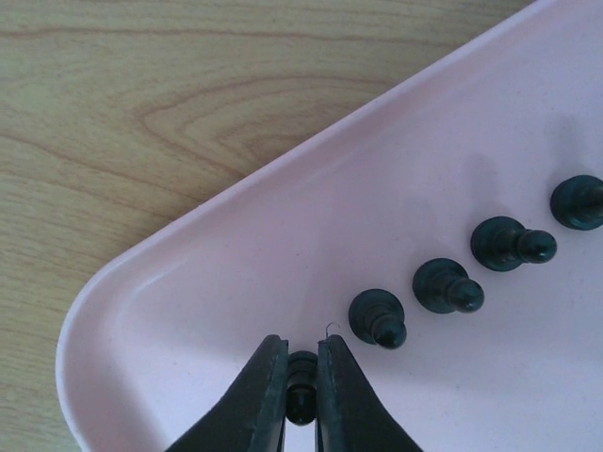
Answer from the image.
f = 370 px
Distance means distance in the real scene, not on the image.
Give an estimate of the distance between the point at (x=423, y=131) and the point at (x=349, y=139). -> 2.3 centimetres.
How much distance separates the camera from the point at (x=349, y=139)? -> 10.4 centimetres.
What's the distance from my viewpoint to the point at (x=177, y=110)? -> 11.3 centimetres.
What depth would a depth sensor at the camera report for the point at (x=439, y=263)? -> 10.5 centimetres.
